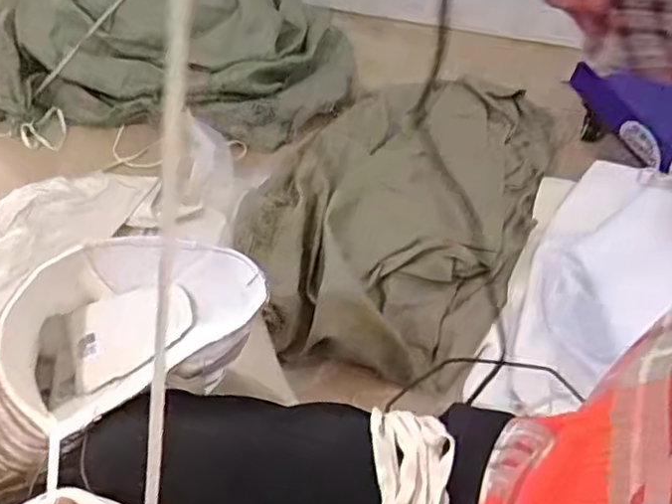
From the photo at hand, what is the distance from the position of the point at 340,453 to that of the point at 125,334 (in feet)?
0.755

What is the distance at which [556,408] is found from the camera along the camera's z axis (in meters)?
0.854

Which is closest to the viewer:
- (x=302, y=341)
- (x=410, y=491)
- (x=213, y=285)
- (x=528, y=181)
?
(x=410, y=491)

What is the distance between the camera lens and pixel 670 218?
0.981 metres

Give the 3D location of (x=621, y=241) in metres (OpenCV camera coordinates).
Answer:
(0.410, -0.016, 0.957)

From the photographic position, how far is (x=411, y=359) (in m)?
0.886

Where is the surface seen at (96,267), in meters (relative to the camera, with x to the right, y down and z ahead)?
(-0.232, 0.015, 0.575)

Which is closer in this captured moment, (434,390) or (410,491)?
(410,491)

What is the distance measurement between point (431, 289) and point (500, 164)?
337mm

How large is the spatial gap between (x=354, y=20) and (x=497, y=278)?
734 millimetres

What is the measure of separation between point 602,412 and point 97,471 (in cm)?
35.6

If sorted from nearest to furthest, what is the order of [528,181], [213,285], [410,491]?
[410,491]
[213,285]
[528,181]

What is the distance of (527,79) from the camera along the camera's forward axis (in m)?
1.364

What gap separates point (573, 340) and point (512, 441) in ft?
1.865

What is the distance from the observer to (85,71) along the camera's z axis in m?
1.154

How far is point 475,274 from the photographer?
983mm

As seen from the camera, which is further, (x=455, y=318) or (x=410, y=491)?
(x=455, y=318)

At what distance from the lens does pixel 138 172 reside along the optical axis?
104.3 cm

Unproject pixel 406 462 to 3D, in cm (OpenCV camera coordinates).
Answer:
(4.9, 15.3, 45.7)

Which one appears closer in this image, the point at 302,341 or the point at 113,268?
the point at 113,268

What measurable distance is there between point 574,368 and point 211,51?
2.703 feet

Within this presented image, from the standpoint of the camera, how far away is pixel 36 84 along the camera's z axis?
1.160 m

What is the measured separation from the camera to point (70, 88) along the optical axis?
45.52 inches
